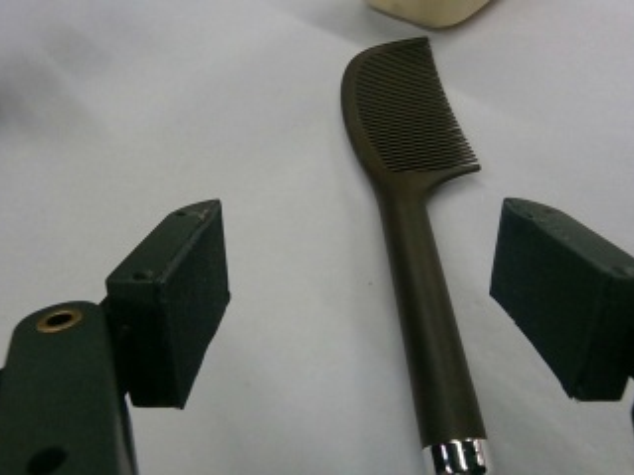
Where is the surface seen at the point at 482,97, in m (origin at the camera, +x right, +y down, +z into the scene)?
(0.080, -0.068, 0.206)

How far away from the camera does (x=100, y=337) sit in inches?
2.62

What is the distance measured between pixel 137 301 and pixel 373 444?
0.100m

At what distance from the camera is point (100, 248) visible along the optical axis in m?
0.220

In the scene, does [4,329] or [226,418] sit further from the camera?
[4,329]

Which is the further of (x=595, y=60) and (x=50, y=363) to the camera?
(x=595, y=60)

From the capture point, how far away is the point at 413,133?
0.650ft

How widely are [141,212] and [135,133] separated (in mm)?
66

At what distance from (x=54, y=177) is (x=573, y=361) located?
0.281 meters

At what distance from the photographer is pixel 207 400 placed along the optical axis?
6.38 inches

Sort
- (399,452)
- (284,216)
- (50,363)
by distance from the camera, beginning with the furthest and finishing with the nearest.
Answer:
1. (284,216)
2. (399,452)
3. (50,363)

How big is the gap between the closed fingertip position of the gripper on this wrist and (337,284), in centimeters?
6.2

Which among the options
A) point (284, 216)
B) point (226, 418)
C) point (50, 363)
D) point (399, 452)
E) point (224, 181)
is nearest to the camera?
point (50, 363)

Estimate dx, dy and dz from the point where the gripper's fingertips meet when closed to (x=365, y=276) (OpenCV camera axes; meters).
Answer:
(0.007, 0.009, 0.060)

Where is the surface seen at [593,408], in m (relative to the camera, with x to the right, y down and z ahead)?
(0.084, 0.052, 0.127)

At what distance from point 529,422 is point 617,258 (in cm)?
7.9

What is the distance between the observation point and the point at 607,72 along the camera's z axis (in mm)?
195

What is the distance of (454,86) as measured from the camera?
0.215 m

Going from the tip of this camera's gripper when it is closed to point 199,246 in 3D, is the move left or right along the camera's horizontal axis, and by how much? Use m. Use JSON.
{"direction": "left", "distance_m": 0.036}

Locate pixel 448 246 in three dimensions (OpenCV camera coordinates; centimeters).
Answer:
(5.2, 0.3, 16.9)

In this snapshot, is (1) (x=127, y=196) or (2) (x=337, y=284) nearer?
(2) (x=337, y=284)

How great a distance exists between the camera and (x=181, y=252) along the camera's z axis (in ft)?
0.262

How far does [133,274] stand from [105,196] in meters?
0.188

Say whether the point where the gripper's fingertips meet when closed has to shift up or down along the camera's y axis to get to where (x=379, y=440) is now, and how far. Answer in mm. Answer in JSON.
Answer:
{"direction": "down", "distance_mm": 60}

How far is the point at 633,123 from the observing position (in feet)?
0.580

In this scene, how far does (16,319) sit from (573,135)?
269 mm

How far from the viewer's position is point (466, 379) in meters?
0.129
